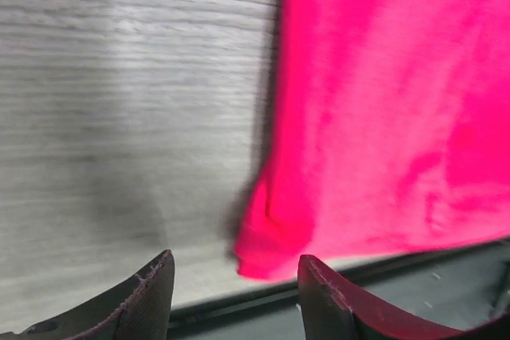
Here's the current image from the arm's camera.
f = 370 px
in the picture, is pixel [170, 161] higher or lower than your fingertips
Higher.

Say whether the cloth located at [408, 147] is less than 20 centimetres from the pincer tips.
Yes.

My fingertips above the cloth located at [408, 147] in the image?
No.

